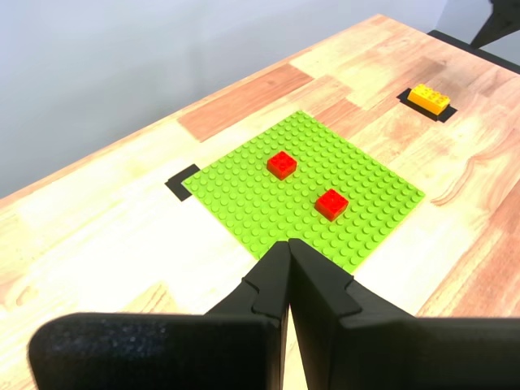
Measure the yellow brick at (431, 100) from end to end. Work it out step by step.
Physical size ≈ 6.7 cm
Opposite edges: (411, 90), (445, 107)
Apparent size = √((445 - 411)² + (107 - 90)²) = 38 px
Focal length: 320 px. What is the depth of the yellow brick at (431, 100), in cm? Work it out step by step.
Distance from the camera = focal length × physical size / apparent size = 320 × 6.7 / 38 = 56.4 cm
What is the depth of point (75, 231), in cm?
41.5
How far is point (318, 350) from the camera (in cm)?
7.0
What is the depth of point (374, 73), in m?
0.66
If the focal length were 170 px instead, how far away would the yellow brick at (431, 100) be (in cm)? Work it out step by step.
Distance from the camera = focal length × physical size / apparent size = 170 × 6.7 / 38 = 30.0 cm
